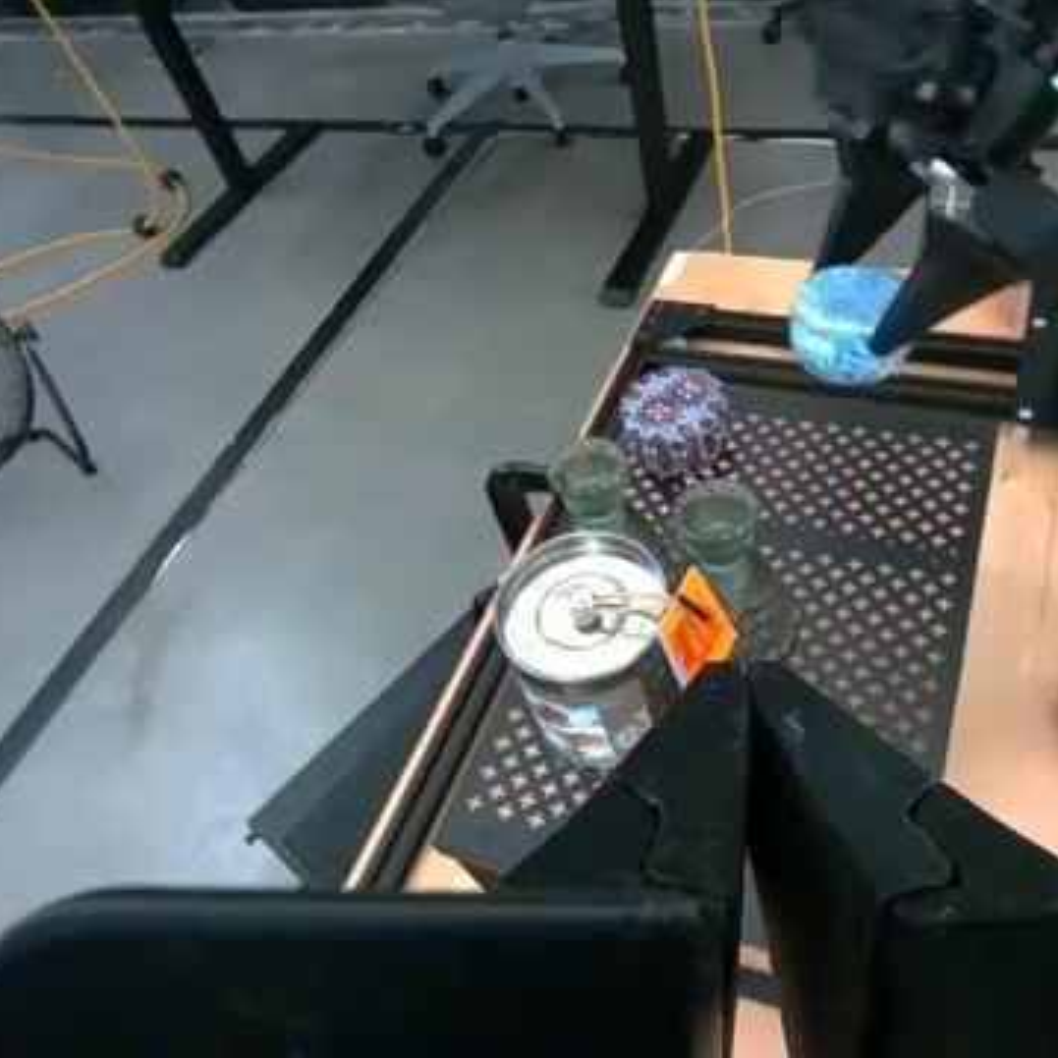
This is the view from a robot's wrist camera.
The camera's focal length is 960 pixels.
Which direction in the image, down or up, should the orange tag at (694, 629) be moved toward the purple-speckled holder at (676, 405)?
up

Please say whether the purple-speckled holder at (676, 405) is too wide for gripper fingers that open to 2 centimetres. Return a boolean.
True

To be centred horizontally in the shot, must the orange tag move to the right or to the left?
left

